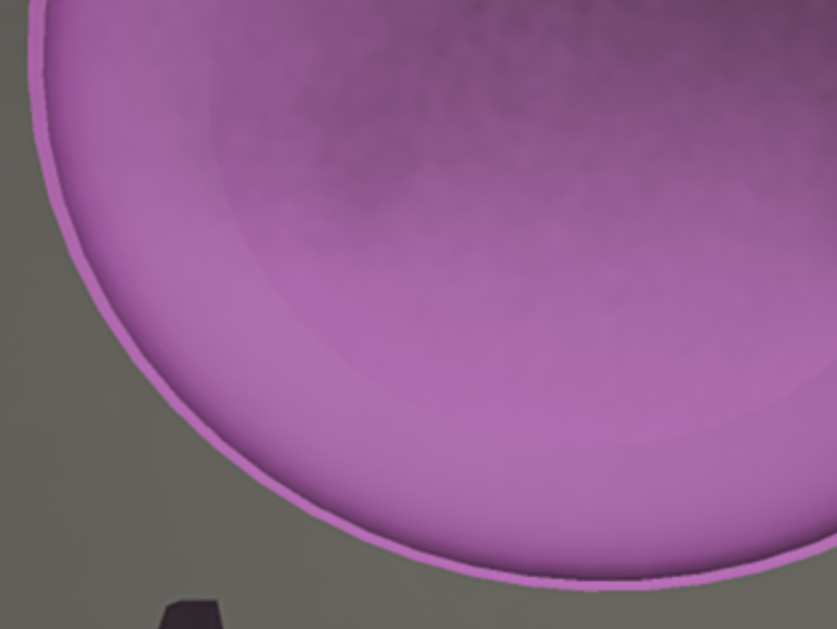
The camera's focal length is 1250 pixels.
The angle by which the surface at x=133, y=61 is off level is 22°.
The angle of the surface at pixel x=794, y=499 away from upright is 61°.
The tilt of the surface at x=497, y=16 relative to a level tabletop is 0°.
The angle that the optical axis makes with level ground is 56°.
